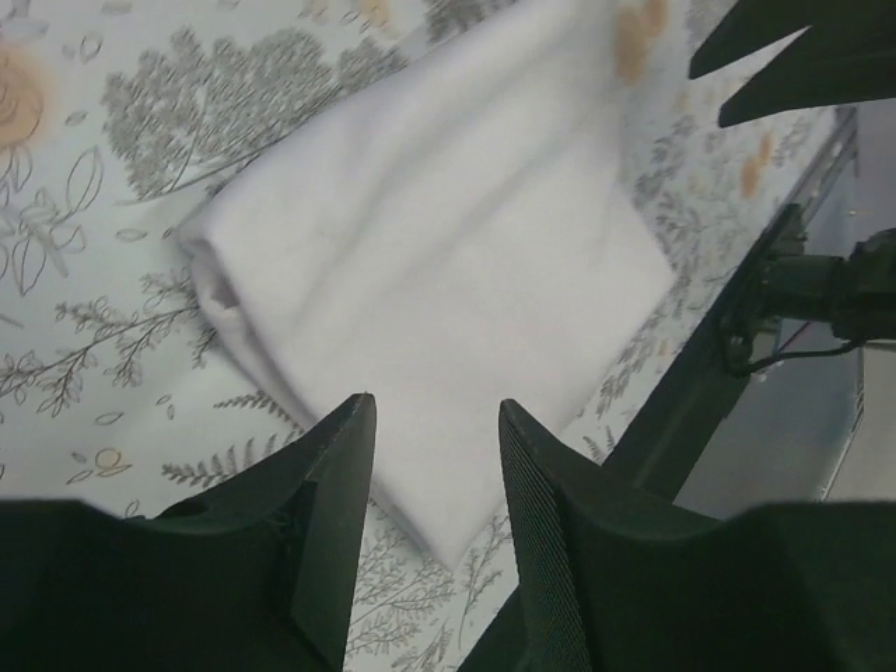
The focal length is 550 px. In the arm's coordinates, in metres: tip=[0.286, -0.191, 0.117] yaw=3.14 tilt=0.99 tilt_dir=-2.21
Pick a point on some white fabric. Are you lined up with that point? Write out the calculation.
White fabric: at (412, 251)
Going straight down, the gripper lands at: (294, 367)
Offset right in the image ≈ 0.055 m
Offset up in the image ≈ 0.044 m
Image right, in the arm's axes = (cos(yaw), sin(yaw)) = (cos(3.14), sin(3.14)) = (-1.000, 0.002)
Image up, in the arm's axes = (-sin(yaw), cos(yaw)) = (-0.002, -1.000)
Move = offset right * image right + offset up * image up = 0.055 * (-1.000, 0.002) + 0.044 * (-0.002, -1.000) = (-0.055, -0.044) m
Target = tip + move = (0.286, -0.191) + (-0.055, -0.044) = (0.231, -0.235) m
Distance to move = sqrt((-0.055)^2 + (-0.044)^2) = 0.070 m
Lined up (within 0.02 m)? 0.070 >= 0.02, so no
